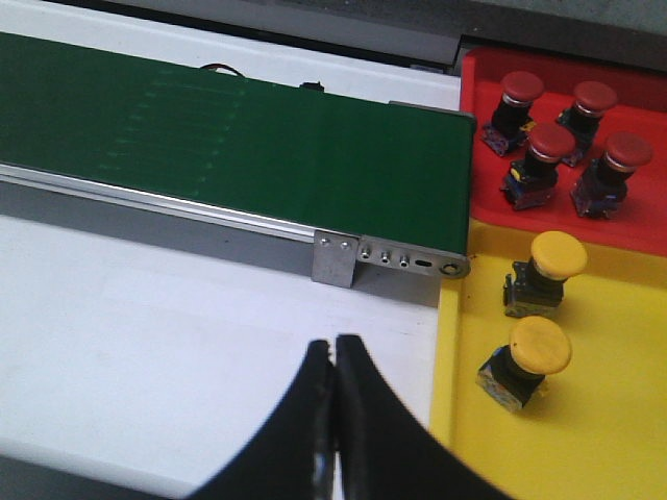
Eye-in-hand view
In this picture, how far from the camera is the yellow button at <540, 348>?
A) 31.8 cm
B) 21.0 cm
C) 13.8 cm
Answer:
A
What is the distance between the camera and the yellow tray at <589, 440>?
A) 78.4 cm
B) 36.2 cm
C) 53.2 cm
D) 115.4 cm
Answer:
B
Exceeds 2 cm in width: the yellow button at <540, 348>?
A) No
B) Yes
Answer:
B
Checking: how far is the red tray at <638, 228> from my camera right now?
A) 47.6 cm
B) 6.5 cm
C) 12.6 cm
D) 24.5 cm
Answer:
A
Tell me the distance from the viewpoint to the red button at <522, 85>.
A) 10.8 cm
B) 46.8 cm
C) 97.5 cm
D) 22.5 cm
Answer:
B
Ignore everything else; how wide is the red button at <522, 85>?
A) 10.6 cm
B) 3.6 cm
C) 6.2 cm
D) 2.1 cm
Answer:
B
